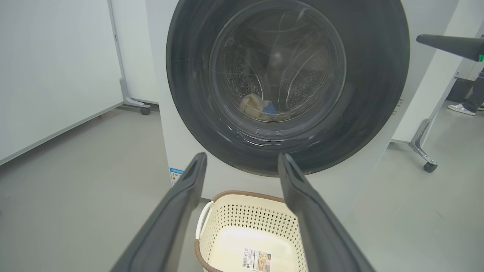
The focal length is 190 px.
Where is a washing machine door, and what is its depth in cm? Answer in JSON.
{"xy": [378, 94], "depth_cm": 33.5}
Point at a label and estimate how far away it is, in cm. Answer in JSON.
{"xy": [257, 260], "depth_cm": 50.1}
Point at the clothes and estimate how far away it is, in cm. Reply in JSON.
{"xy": [261, 107], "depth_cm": 55.3}
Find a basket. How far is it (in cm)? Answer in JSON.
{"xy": [249, 219], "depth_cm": 56.8}
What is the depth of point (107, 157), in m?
0.841
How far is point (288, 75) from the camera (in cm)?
46.3
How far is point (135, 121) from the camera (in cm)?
115.0
